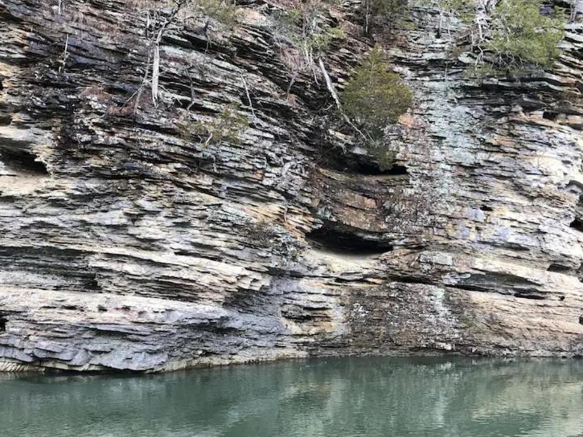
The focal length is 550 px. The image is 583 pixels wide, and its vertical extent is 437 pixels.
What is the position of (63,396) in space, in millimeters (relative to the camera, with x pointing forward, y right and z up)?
(11362, -4629, -3620)

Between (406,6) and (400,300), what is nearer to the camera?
(400,300)

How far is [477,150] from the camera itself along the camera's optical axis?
20.0 metres

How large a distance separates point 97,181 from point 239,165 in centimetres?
403

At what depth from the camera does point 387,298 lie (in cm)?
1772

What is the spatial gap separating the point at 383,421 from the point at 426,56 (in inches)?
626

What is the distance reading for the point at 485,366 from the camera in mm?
16333

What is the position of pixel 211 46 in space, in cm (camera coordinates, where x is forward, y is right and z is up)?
(1767, -257, 557)

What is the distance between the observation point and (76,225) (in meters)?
13.9

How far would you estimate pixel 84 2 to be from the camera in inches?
646

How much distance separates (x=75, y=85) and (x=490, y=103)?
48.2 feet

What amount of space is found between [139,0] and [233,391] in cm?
1244

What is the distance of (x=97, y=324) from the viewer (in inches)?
520

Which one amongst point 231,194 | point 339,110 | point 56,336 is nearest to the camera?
point 56,336

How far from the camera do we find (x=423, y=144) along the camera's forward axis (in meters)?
20.3

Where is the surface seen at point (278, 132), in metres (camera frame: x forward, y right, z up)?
(17.91, -0.42, 2.80)

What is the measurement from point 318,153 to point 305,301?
5.53 m

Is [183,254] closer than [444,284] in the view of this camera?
Yes

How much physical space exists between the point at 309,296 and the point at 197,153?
5.44 meters

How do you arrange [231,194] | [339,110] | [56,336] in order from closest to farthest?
[56,336]
[231,194]
[339,110]

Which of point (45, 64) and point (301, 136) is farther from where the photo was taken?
point (301, 136)

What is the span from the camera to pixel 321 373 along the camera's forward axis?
14.7 meters

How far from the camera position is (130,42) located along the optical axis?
646 inches
